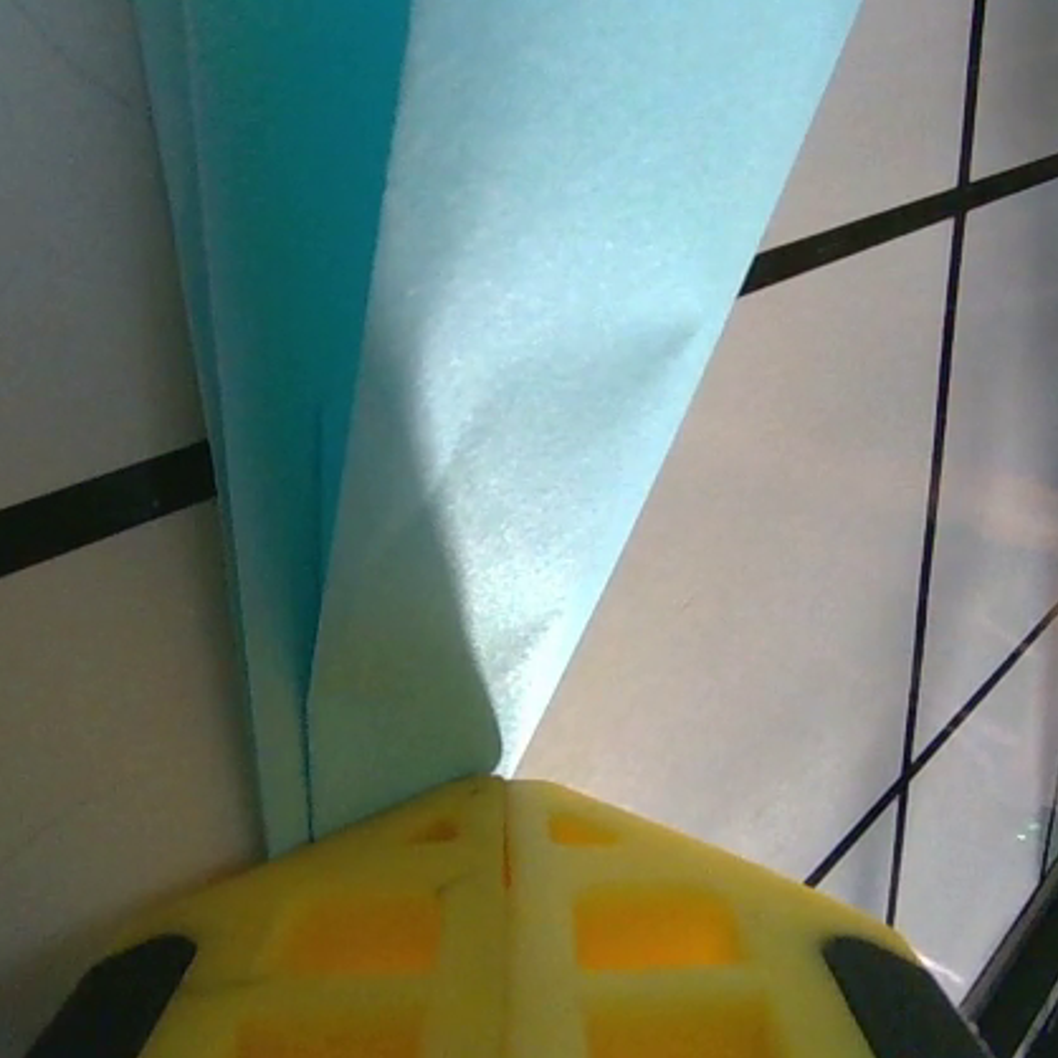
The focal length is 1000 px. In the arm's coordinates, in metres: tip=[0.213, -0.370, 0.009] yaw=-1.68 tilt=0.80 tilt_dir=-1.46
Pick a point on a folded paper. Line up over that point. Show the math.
Folded paper: at (507, 231)
Where the gripper would land: (477, 820)
Error right in the image ~ 0.002 m
Error up in the image ~ 0.055 m
Image right, in the arm's axes = (cos(yaw), sin(yaw)) = (cos(-1.68), sin(-1.68)) = (-0.109, -0.994)
Image up, in the arm's axes = (-sin(yaw), cos(yaw)) = (0.994, -0.109)
Move = error right * image right + error up * image up = 0.002 * (-0.109, -0.994) + 0.055 * (0.994, -0.109) = (0.054, -0.008) m
New position = tip + move = (0.213, -0.370) + (0.054, -0.008) = (0.267, -0.378) m
Length of the move = sqrt(0.054**2 + (-0.008)**2) = 0.055 m
Already lined up (within 0.02 m)? 0.055 >= 0.02, so no
